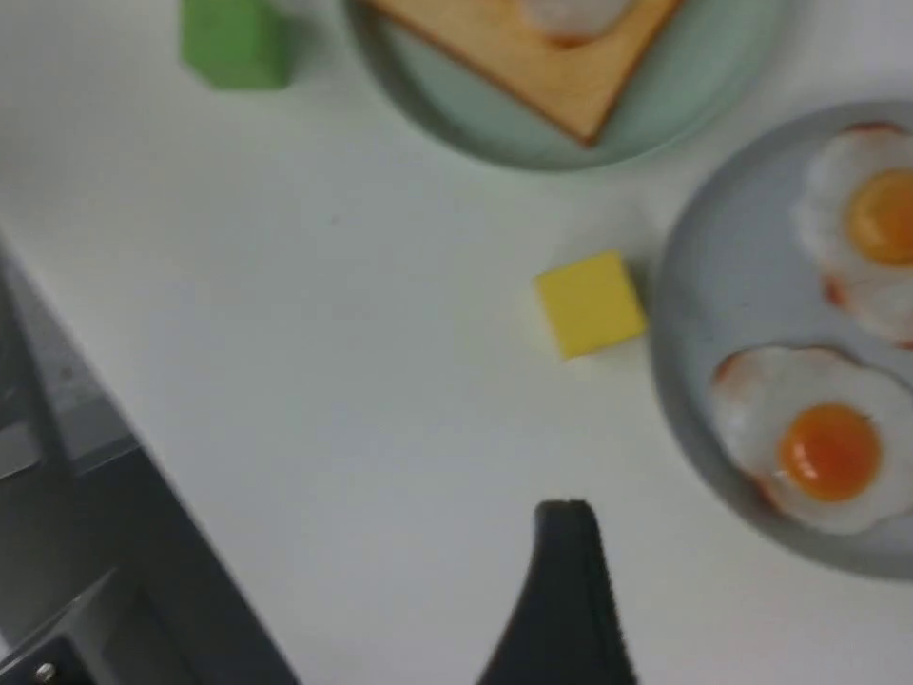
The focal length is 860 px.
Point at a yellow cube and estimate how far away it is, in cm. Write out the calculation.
Location: (586, 291)
Opposite edges: (549, 320), (633, 288)
Apparent size = √((633 − 549)² + (320 − 288)²) = 90 px
True size ≈ 3.4 cm
Depth = focal length × true size / apparent size = 860 × 3.4 / 90 = 32.5 cm
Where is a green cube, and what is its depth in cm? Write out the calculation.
Location: (235, 29)
Opposite edges: (182, 44), (288, 44)
Apparent size = 288 − 182 = 106 px
True size ≈ 4.6 cm
Depth = focal length × true size / apparent size = 860 × 4.6 / 106 = 37.3 cm
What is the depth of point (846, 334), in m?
0.354
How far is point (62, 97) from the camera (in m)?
0.408
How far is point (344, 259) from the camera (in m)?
0.386
